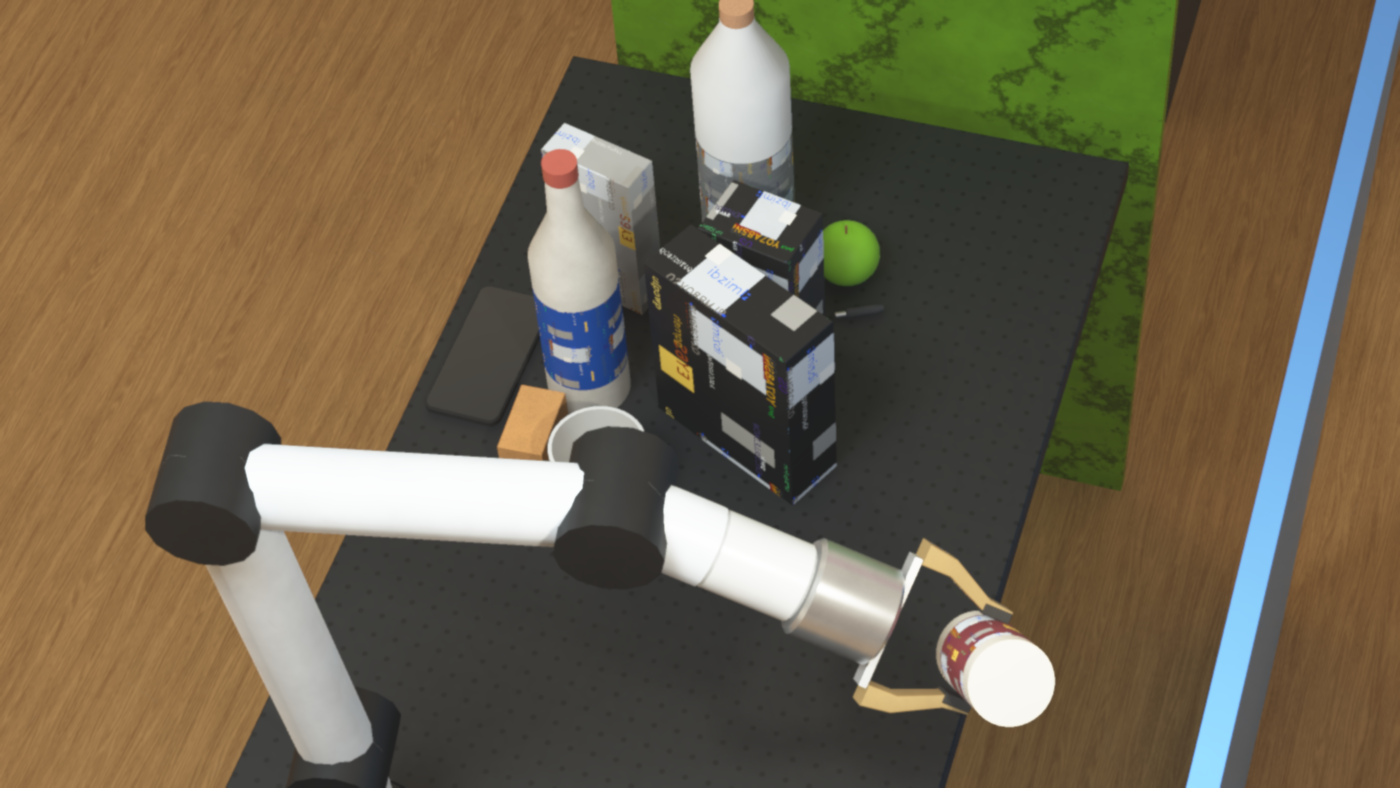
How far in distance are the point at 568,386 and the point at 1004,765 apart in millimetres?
873

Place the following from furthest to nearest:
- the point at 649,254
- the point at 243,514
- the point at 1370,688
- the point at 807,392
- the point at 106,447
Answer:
the point at 106,447
the point at 1370,688
the point at 649,254
the point at 807,392
the point at 243,514

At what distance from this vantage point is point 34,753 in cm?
320.2

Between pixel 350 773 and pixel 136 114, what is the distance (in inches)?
74.80

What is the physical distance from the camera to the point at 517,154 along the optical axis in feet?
12.266

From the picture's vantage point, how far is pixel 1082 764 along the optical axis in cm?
312.1

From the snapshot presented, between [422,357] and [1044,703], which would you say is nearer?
[1044,703]

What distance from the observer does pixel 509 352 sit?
8.488 feet

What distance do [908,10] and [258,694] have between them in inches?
43.58

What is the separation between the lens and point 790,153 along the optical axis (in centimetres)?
255.3

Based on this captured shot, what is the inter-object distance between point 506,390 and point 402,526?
27.23 inches

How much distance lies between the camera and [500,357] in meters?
2.584

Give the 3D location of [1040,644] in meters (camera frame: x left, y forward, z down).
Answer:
(-0.392, 3.221, 0.289)

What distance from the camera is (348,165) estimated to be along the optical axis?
3.743 meters

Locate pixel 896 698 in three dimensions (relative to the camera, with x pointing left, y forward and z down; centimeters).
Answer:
(-13.6, 193.4, 21.1)

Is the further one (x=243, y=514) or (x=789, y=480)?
(x=789, y=480)

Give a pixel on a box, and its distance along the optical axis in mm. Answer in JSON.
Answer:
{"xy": [743, 363], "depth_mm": 2370}

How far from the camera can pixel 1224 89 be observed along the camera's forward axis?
374.4 cm
